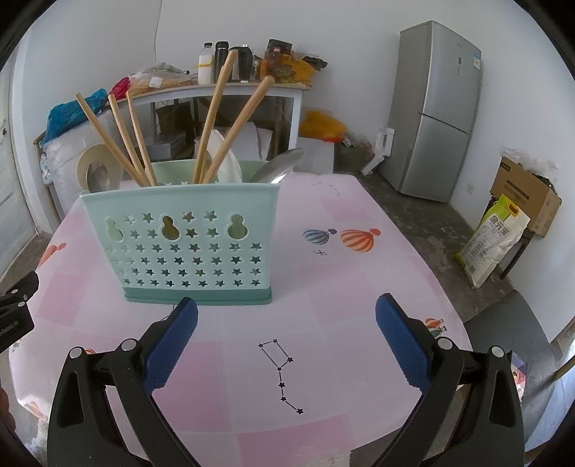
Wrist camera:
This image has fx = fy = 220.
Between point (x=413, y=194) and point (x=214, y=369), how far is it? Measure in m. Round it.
1.99 m
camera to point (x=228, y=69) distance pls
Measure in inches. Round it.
7 in
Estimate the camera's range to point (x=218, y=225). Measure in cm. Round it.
17 cm
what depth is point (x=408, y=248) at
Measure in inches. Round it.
14 in
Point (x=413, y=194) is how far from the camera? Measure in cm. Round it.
168 cm
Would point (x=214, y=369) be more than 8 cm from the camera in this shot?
yes
